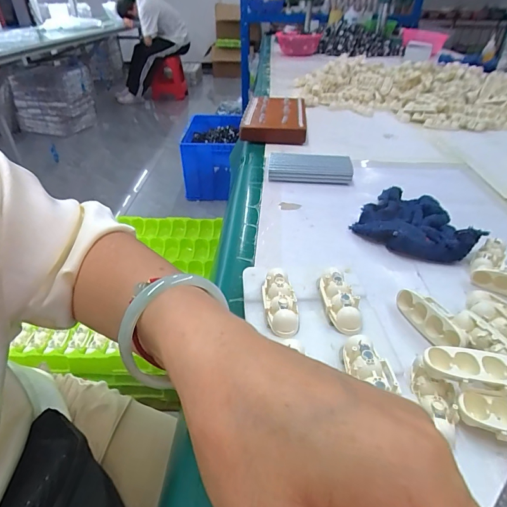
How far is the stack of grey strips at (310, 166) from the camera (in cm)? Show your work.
Edge pixels: (267, 166), (353, 171)
Actual size ≈ 12.3 cm
Apparent size = sqrt((353 - 267)^2 + (171 - 166)^2) = 86 px
Focal length ≈ 360 px
Depth = focal length * actual size / apparent size = 360 * 12.3 / 86 = 51.5 cm
